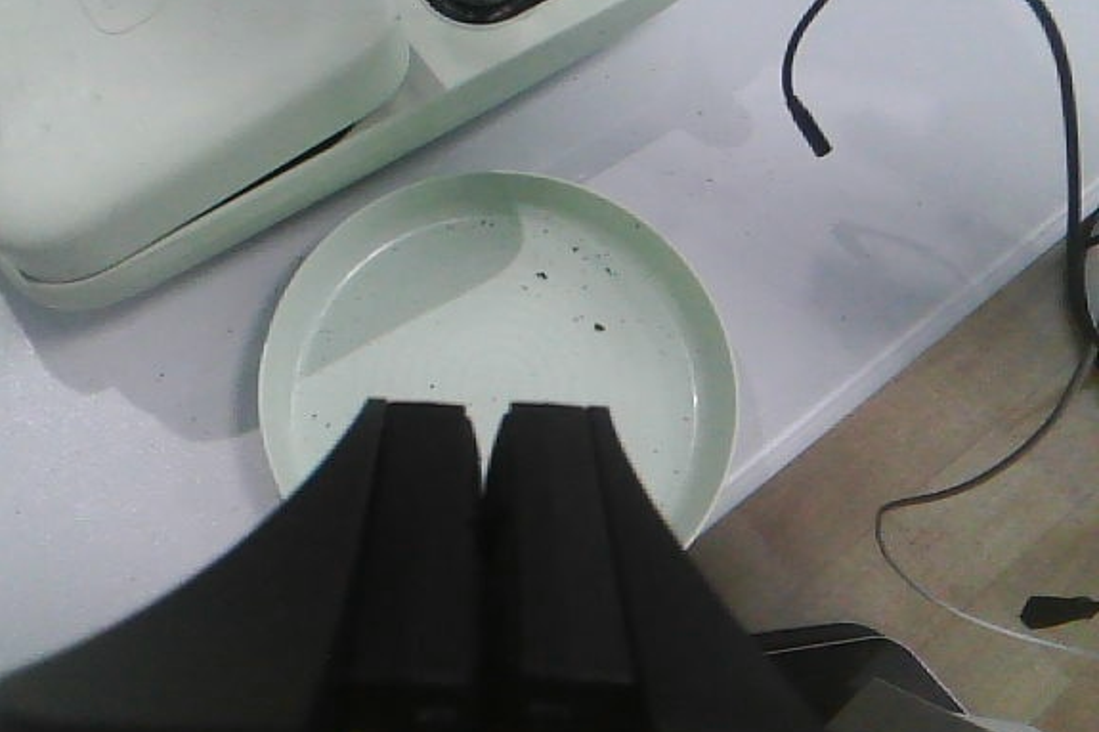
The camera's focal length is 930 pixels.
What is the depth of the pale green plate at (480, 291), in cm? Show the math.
Physical size ~ 18.3 cm
Edge pixels: (274, 319), (733, 373)
Size in pixels = sqrt((733 - 274)**2 + (373 - 319)**2) = 462 px
Distance = focal length * physical size / size in pixels = 930 * 18.3 / 462 = 36.8 cm
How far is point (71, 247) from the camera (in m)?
0.312
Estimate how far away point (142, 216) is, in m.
0.320
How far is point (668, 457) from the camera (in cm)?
36.8
